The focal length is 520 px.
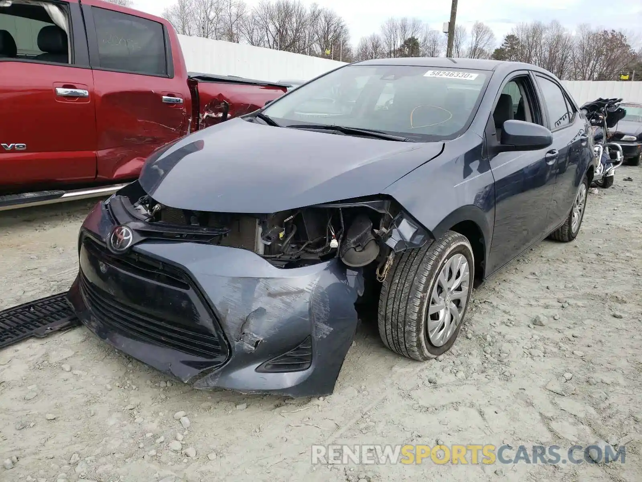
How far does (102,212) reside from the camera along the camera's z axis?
8.56 ft

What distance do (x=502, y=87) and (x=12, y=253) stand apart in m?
3.71

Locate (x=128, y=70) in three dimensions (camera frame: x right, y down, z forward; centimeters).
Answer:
(-174, -154, 465)

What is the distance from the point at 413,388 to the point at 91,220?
1.81m

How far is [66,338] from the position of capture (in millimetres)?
2773

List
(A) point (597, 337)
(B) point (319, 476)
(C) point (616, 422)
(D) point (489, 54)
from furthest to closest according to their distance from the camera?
1. (D) point (489, 54)
2. (A) point (597, 337)
3. (C) point (616, 422)
4. (B) point (319, 476)

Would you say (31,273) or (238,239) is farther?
(31,273)

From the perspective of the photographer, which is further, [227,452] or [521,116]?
[521,116]

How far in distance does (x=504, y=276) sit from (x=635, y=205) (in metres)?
4.25

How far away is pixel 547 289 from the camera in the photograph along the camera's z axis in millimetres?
3928

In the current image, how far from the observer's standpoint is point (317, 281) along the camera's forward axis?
7.05 ft

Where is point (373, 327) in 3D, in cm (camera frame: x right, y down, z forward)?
(30, 49, 293)

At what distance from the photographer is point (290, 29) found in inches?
2242

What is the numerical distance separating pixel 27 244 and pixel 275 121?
236 cm

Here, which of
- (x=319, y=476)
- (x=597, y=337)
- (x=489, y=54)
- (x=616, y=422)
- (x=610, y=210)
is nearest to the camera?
(x=319, y=476)

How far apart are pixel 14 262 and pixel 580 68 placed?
6214 cm

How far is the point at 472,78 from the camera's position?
10.8 ft

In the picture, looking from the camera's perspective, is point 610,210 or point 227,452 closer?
point 227,452

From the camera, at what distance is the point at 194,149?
278 cm

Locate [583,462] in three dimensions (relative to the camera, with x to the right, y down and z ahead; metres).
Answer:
(1.09, 0.92, 2.13)

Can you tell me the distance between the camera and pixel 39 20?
174 inches

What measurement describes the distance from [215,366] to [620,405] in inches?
77.2

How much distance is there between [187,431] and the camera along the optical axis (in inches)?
85.4
